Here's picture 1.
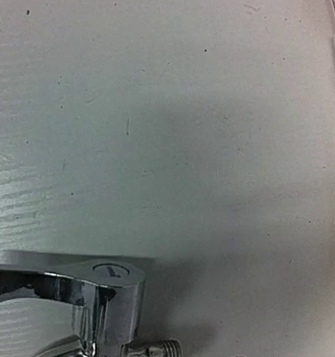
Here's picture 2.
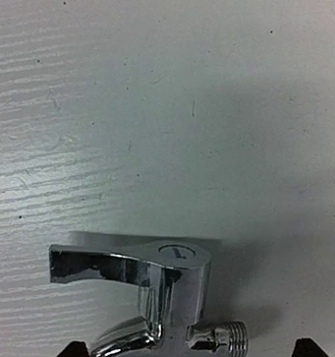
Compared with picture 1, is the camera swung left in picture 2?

Yes

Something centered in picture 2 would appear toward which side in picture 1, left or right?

Left

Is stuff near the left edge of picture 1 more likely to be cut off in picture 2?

No

